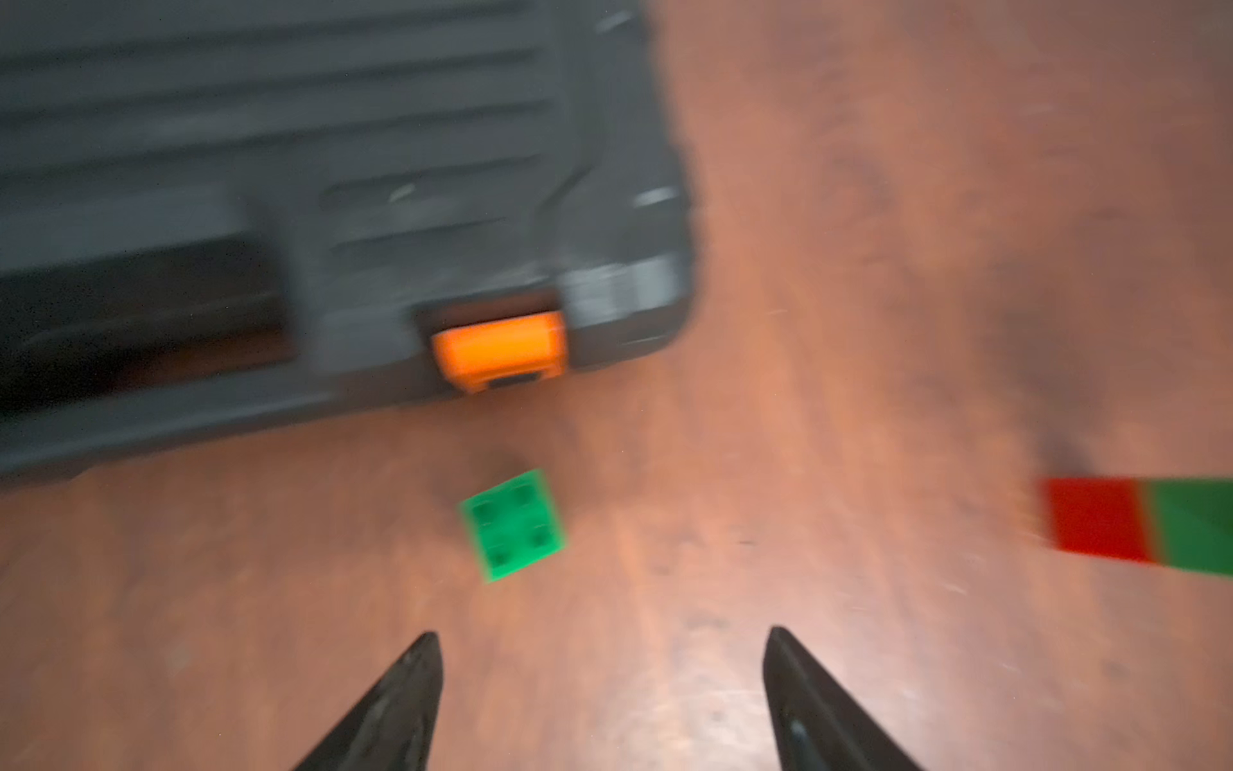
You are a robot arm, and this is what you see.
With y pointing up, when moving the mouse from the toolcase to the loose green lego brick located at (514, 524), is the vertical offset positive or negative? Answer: negative
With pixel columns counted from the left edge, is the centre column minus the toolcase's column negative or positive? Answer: positive
